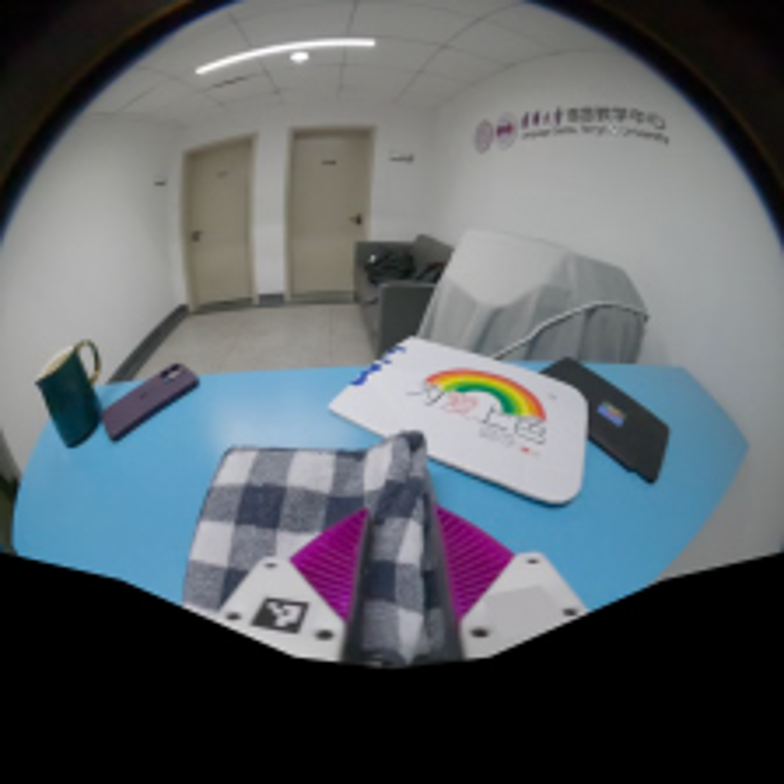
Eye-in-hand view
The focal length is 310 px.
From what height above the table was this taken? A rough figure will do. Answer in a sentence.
The lens's height over the table is 9 in.

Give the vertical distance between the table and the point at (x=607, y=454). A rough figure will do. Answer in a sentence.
Relative to the table, the height of the point at (x=607, y=454) is 0 in.

